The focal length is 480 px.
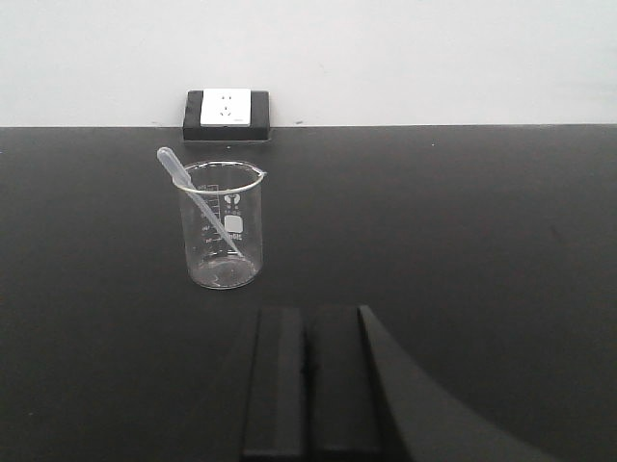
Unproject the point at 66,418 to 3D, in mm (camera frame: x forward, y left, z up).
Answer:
(294, 148, -124)

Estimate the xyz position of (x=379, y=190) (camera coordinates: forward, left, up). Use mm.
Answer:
(626, -95, 34)

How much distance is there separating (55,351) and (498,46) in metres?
0.85

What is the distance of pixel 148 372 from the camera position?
0.33 meters

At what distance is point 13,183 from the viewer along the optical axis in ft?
2.11

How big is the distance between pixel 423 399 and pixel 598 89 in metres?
1.04

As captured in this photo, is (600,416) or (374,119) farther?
(374,119)

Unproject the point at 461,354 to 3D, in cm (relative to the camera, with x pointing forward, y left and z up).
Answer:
(34.6, -11.1, -10.1)

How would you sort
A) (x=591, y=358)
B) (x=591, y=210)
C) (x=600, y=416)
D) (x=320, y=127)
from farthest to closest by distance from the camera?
(x=320, y=127) → (x=591, y=210) → (x=591, y=358) → (x=600, y=416)

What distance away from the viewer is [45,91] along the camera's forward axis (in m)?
0.87

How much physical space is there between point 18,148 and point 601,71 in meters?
1.05

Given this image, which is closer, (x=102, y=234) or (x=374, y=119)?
(x=102, y=234)

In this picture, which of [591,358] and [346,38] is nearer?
[591,358]

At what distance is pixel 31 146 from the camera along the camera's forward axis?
795 millimetres

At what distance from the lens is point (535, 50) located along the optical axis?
2.888 feet

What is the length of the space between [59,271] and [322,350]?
41.9 centimetres

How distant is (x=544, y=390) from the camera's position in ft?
1.03

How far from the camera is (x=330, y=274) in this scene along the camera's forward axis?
1.442 feet

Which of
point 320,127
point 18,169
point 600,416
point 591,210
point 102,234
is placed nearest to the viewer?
point 600,416

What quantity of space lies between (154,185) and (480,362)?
46.9 centimetres

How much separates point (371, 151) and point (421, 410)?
2.362 feet

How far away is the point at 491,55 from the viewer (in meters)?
0.88

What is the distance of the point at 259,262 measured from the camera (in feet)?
1.43
